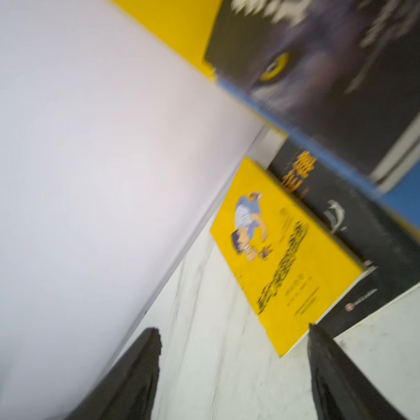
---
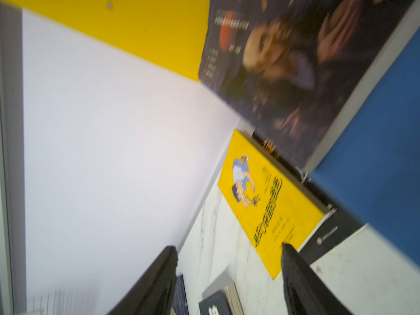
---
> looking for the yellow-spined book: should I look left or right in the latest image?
right
